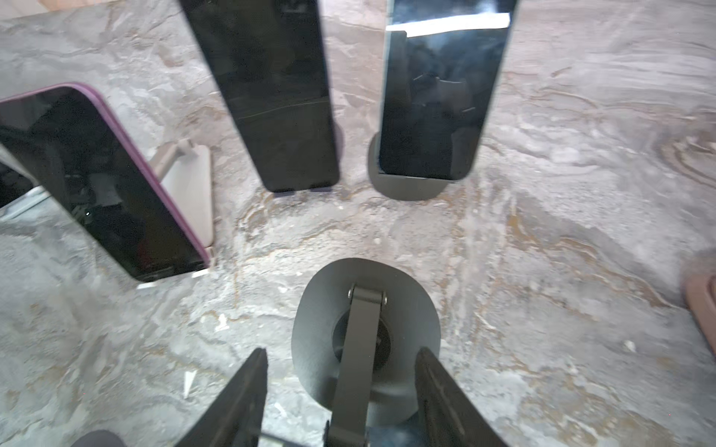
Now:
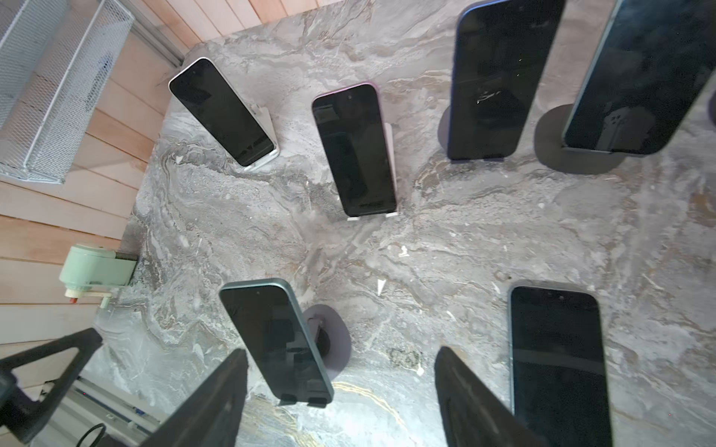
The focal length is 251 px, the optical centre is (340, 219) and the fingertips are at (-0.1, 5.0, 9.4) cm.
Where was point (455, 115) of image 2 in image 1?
[247, 139]
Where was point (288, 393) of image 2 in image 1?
out of view
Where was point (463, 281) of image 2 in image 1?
[295, 355]
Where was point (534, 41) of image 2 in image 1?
[298, 33]
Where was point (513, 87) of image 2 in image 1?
[306, 103]
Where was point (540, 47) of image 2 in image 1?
[311, 46]
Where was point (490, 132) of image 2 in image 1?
[302, 158]
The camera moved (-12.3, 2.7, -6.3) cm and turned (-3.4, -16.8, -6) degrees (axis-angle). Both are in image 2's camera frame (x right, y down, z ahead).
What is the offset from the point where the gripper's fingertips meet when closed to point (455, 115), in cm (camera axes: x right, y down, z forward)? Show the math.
Match in image 1: (247, 139)
Lens distortion: small
Without the rotation = (247, 139) rotated by (3.4, 16.8, 6) degrees = (332, 122)
Parallax in x = 332 − 455 = -123 px
Pixels from centre = 332 − 340 = -8 px
Depth = (focal length × move right − pixels from centre × move ahead) ÷ parallax = (251 × (-12.3) − (-8) × (-6.3)) ÷ (-123) = (-3087.3 − 50.4) ÷ (-123) = -3137.7 ÷ (-123) = 25.5 cm
Right of the camera ≈ 11.8 cm
Down from the camera ≈ -9.9 cm
From the fingertips = (right, down, depth) − fingertips = (11.8, -9.9, 25.5) − (-0.1, 5.0, 9.4) = (11.9, -14.9, 16.1) cm
Is that point where the fingertips would close? no
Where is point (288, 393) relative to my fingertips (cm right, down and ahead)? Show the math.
Match in image 1: out of view, so can't triangulate
Estimated depth ≈ 26.3 cm
Right of the camera ≈ -5.4 cm
Down from the camera ≈ 17.2 cm
From the fingertips = (right, down, depth) − fingertips = (-5.4, 17.2, 26.3) − (-0.1, 5.0, 9.4) = (-5.3, 12.2, 16.9) cm
Is that point where the fingertips would close? no
